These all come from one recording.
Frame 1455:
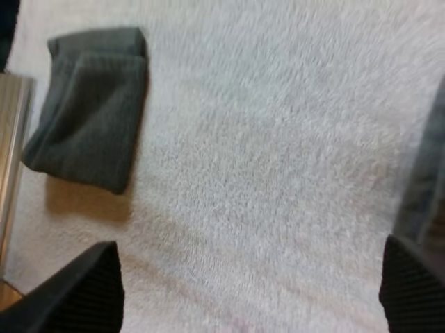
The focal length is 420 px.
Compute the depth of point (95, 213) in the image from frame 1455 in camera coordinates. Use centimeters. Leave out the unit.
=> 45.9
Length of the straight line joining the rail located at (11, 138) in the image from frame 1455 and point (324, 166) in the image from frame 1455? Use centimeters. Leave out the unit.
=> 43.2
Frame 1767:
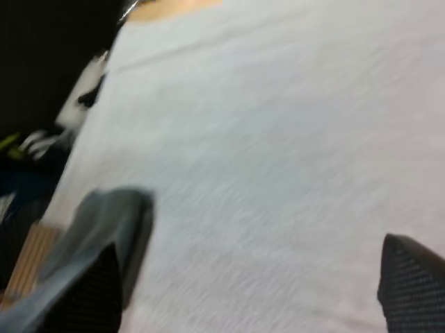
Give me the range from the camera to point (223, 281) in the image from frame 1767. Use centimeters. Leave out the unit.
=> 47.8
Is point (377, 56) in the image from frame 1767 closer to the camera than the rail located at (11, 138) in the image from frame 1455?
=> yes
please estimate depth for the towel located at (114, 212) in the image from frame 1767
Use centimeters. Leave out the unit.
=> 61.7
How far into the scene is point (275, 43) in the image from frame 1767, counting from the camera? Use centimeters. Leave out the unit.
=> 53.6
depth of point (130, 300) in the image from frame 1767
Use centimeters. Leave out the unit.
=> 55.2
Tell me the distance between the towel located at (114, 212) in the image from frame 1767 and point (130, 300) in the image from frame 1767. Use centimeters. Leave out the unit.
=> 13.3
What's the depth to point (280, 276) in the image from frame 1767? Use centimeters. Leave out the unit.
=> 43.9
